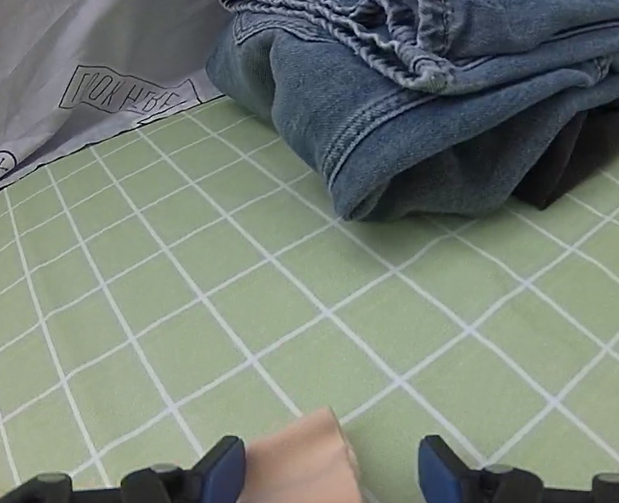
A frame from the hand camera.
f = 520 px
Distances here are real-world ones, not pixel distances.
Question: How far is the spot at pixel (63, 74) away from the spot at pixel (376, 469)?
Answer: 35.3 cm

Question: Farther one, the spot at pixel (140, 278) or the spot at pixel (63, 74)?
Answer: the spot at pixel (63, 74)

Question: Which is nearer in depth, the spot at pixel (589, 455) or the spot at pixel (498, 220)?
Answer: the spot at pixel (589, 455)

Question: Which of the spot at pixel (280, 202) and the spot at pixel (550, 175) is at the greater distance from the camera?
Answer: the spot at pixel (280, 202)

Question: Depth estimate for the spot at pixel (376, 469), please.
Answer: 16.4 cm

